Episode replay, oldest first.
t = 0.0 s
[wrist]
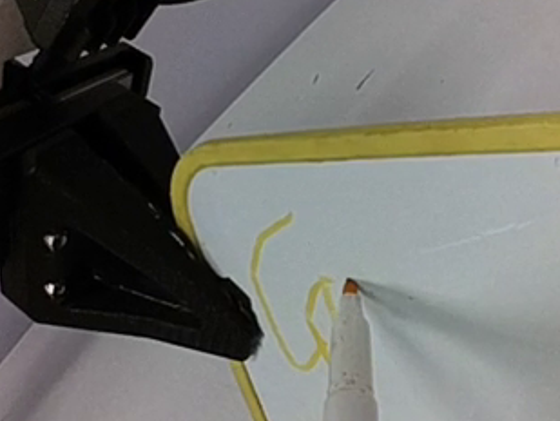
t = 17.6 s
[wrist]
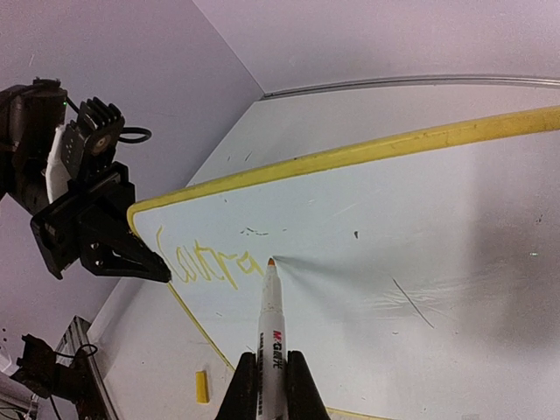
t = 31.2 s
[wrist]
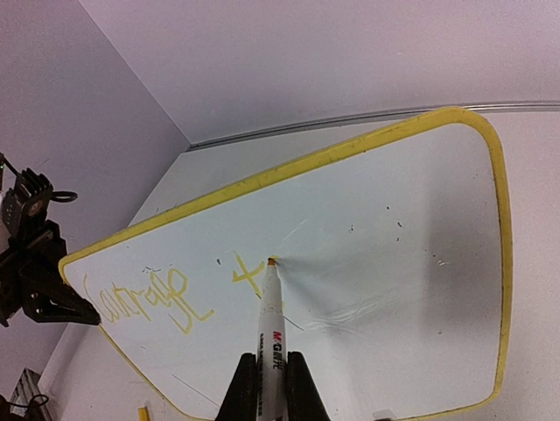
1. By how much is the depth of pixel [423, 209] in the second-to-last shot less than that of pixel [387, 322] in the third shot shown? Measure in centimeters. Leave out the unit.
4.3
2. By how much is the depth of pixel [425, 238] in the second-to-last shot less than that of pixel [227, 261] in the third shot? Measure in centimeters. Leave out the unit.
4.7
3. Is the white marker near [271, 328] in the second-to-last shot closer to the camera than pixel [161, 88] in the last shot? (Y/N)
Y
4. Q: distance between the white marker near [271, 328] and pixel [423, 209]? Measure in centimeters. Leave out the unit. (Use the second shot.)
6.9
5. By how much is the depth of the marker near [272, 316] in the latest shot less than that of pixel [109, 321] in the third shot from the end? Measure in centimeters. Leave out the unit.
7.9
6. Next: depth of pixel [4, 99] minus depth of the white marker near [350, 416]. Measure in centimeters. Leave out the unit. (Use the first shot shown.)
6.8
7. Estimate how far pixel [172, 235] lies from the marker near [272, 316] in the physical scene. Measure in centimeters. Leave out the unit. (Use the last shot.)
7.3
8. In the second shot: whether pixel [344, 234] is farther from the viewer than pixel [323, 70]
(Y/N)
N
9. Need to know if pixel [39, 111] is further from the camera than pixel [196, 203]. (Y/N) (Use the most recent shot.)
Y
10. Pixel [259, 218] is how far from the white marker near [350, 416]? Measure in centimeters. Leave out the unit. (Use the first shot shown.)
6.0
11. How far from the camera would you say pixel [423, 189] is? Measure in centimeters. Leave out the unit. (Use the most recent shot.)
10.9
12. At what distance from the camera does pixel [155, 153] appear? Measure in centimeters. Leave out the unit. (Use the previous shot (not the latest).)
64.9
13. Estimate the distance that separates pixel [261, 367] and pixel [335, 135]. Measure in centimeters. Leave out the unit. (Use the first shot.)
8.3
